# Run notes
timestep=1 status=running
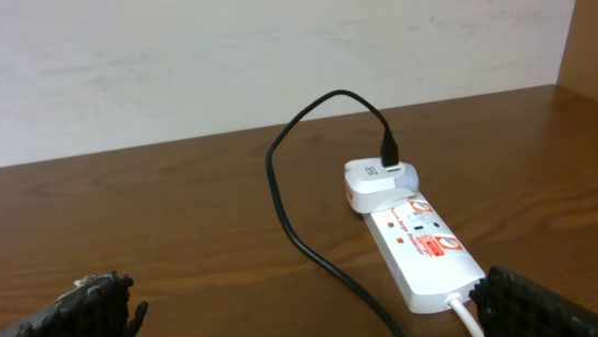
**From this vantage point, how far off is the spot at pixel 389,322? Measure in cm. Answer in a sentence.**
Measured from the camera, the spot at pixel 389,322 is 26.6 centimeters away.

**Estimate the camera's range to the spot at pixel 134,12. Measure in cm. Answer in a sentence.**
The spot at pixel 134,12 is at a depth of 50.8 centimeters.

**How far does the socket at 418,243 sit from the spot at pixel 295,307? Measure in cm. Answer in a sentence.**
The spot at pixel 295,307 and the socket at 418,243 are 11.7 centimeters apart.

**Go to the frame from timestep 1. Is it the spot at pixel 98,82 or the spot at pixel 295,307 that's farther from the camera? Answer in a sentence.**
Measured from the camera, the farther of the spot at pixel 98,82 and the spot at pixel 295,307 is the spot at pixel 98,82.

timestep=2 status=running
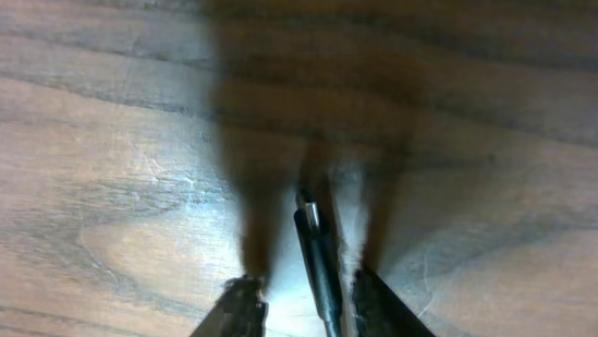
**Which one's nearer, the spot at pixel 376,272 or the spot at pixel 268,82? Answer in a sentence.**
When the spot at pixel 376,272 and the spot at pixel 268,82 are compared by distance to the camera, the closer is the spot at pixel 268,82.

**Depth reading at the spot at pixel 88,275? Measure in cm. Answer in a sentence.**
From where the picture was taken, the spot at pixel 88,275 is about 10.3 centimeters away.

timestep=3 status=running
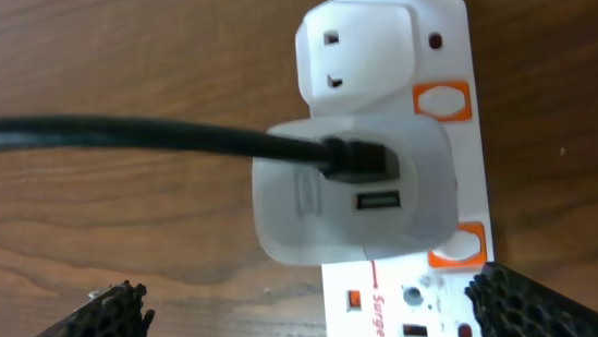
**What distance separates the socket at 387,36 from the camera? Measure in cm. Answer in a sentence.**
The camera sees the socket at 387,36 at a depth of 13.5 centimeters.

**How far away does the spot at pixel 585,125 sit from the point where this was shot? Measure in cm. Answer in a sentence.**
Along the camera's viewing axis, the spot at pixel 585,125 is 13.7 centimeters out.

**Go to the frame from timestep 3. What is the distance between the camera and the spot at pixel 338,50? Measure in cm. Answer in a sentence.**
The spot at pixel 338,50 is at a depth of 14.2 centimeters.

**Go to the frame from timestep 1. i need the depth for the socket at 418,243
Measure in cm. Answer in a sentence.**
The socket at 418,243 has a depth from the camera of 30.1 centimeters.

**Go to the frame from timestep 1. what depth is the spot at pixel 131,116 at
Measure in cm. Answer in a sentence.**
From where the picture was taken, the spot at pixel 131,116 is about 57.6 centimeters away.

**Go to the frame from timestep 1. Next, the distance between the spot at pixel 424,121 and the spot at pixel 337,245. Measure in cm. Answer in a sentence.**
Measured point to point, the spot at pixel 424,121 and the spot at pixel 337,245 are 31.9 centimeters apart.

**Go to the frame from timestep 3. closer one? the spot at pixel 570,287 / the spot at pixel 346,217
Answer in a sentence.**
Looking at the spot at pixel 570,287 and the spot at pixel 346,217, the camera sits closer to the spot at pixel 346,217.

